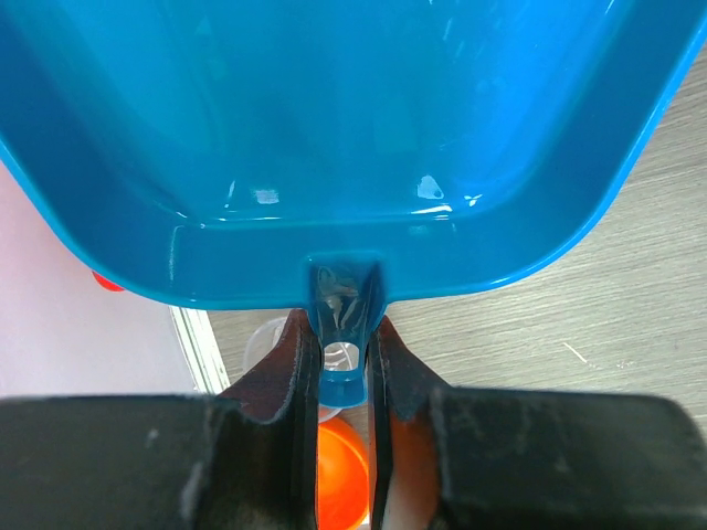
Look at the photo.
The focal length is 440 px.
What distance is there between the surface at (663,205) and the surface at (487,160)? Roughly is fine. Tell me briefly.

They're about 291 mm apart.

Is the surface at (579,109) in excess of 200 mm from the lens? Reply YES or NO.

NO.

The surface at (579,109) and the surface at (520,215): distance? Roughly is fine. Tell me briefly.

~28 mm

